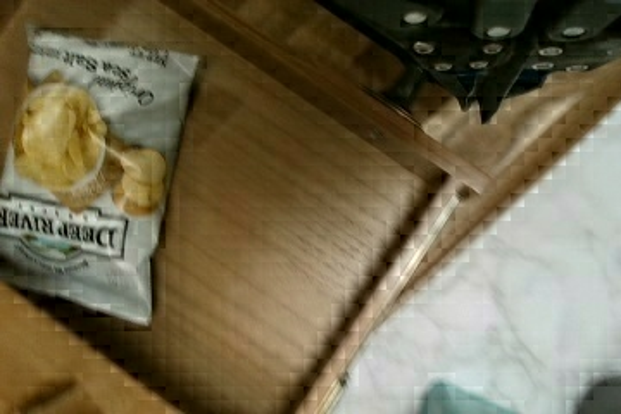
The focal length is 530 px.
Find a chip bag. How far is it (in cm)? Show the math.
Pixel: (90, 159)
Edges: (65, 295), (112, 44)
Apparent span = √((112 − 65)² + (295 − 44)²) = 255 px
Actual span ≈ 17.1 cm
Distance from the camera = focal length × actual span / apparent span = 530 × 17.1 / 255 = 35.5 cm
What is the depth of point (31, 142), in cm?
34.8
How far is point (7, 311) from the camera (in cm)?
29.0
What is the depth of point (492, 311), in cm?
41.5
